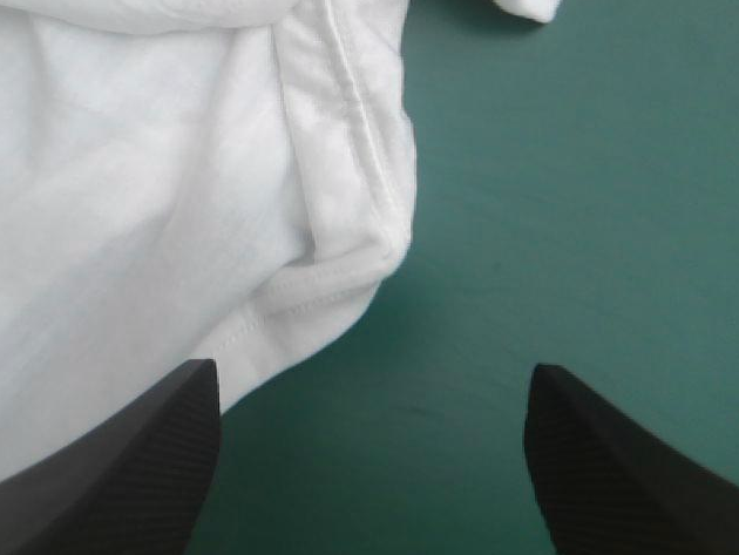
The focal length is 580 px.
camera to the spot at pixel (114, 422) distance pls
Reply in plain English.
About 9.2 cm from the camera.
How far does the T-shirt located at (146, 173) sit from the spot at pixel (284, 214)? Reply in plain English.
Straight line: 4.2 cm.
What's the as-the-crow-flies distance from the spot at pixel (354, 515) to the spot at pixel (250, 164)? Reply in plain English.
About 11.8 cm, straight-line.
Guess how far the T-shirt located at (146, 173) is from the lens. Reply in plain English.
16.9 cm from the camera.
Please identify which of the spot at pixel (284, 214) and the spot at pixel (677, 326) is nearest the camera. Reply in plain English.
The spot at pixel (284, 214), it seems.
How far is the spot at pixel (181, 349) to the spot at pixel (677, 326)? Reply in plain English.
About 16.7 cm, straight-line.
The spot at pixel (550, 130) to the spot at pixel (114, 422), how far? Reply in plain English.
Close to 15.9 cm.
